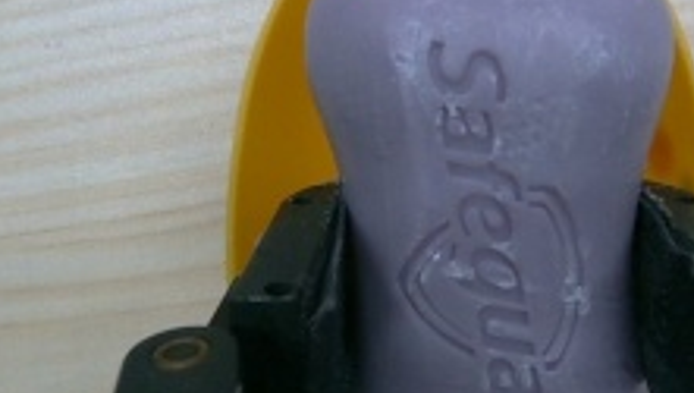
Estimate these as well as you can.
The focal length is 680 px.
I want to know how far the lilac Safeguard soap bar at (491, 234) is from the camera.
about 8.1cm
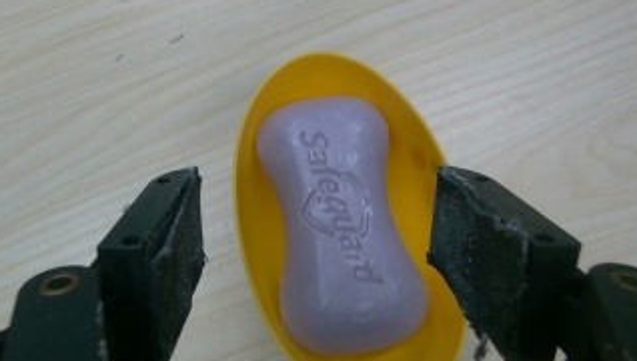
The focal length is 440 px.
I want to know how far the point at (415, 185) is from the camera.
about 17.3cm
